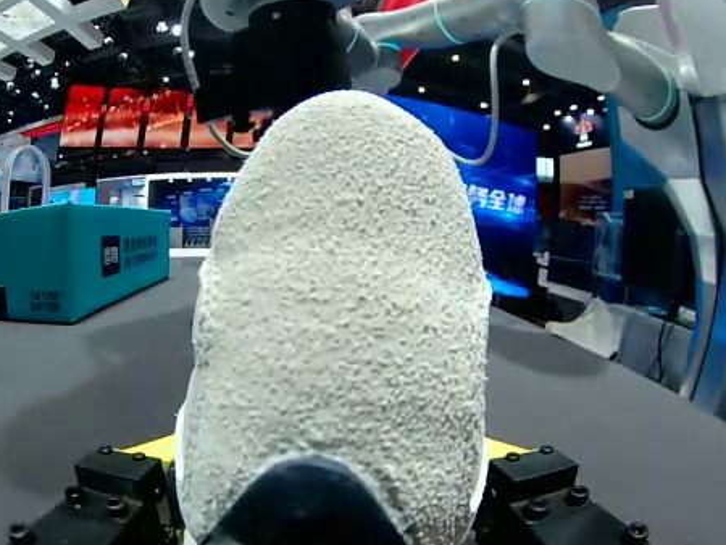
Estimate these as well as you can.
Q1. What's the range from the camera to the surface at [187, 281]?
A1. 61.3 centimeters

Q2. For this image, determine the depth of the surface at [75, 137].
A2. 414.3 centimeters

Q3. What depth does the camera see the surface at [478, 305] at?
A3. 7.2 centimeters

